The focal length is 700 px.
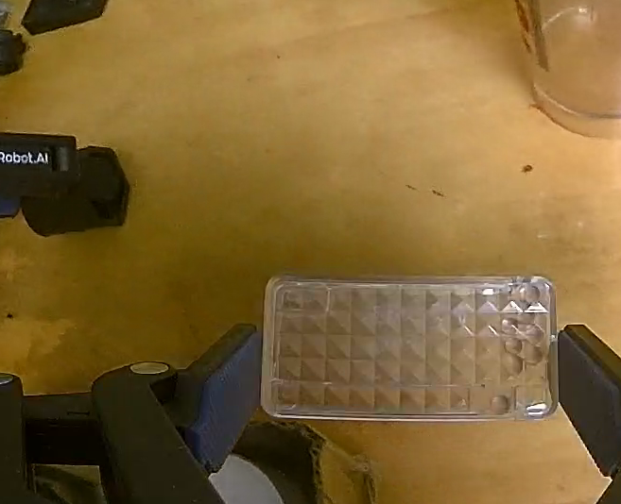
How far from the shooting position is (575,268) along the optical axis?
27.8cm

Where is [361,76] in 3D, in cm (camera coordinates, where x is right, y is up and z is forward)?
(2.6, 9.2, 36.3)

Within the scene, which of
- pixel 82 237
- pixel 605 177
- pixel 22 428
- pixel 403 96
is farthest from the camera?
pixel 82 237

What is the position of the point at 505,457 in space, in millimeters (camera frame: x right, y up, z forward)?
(72, -80, 256)

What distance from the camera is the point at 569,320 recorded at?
269 mm

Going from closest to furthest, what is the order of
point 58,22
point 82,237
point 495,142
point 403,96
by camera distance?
point 495,142 < point 403,96 < point 82,237 < point 58,22

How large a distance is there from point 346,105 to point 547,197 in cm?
11.7

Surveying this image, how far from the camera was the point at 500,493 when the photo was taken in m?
0.250

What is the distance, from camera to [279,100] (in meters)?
0.373

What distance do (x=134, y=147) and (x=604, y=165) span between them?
9.96 inches

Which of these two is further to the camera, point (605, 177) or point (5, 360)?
point (5, 360)

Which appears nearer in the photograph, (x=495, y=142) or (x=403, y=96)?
(x=495, y=142)

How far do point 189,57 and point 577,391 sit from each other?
0.355m

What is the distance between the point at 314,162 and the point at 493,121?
9.0cm

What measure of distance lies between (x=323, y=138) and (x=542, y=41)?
125mm

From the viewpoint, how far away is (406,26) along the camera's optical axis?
0.369 meters

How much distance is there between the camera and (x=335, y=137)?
349 millimetres

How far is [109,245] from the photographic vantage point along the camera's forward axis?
368 millimetres

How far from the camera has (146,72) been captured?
1.384 feet

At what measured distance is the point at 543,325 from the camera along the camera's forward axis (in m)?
0.135

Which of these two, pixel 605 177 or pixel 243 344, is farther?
pixel 605 177

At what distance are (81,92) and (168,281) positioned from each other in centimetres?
16.5

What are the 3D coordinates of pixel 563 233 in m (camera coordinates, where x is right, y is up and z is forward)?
(0.107, 0.007, 0.287)
